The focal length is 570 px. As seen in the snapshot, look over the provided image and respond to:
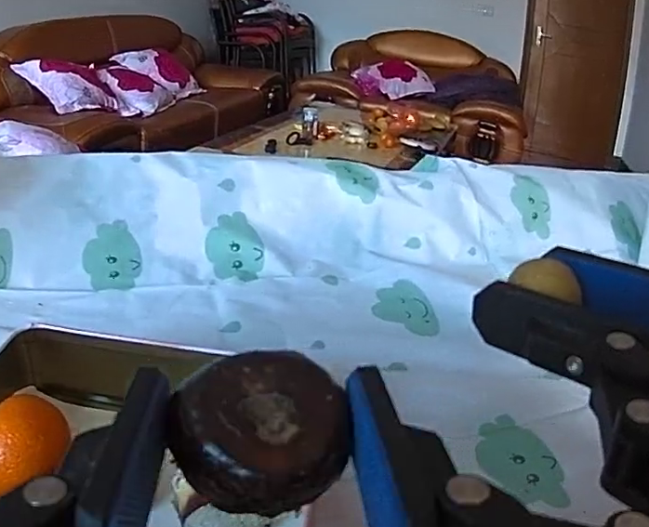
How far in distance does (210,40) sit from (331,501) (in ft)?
15.307

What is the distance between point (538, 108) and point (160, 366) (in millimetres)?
4478

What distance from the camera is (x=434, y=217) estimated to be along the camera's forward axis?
0.479 m

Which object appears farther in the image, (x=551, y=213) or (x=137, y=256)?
(x=551, y=213)

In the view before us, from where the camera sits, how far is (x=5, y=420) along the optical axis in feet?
0.628

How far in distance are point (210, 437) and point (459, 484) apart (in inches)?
1.86

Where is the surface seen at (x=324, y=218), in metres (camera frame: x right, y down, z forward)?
(0.000, -0.036, 0.460)

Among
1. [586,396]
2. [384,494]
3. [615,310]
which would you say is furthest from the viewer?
[586,396]

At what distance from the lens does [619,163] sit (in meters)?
4.088

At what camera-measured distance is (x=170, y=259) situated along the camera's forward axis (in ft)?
1.353

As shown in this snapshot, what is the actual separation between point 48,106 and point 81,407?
2355mm

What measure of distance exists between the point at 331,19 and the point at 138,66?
6.716ft

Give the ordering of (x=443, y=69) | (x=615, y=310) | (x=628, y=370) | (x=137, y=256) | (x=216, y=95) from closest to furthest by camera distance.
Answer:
1. (x=628, y=370)
2. (x=615, y=310)
3. (x=137, y=256)
4. (x=216, y=95)
5. (x=443, y=69)

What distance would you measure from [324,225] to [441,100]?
10.929 ft

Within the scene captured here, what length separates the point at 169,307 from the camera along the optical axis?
0.368 meters

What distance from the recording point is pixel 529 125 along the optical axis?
421.8cm

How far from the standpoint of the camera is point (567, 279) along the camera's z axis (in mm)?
157

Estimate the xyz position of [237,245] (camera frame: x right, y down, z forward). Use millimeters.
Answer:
(-66, -13, 428)

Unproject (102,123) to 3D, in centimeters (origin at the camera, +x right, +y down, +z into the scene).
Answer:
(-90.7, -57.9, 216.8)

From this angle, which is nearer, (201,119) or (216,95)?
(201,119)

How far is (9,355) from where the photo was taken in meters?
0.236

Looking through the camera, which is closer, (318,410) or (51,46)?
(318,410)

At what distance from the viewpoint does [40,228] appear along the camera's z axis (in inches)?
15.23
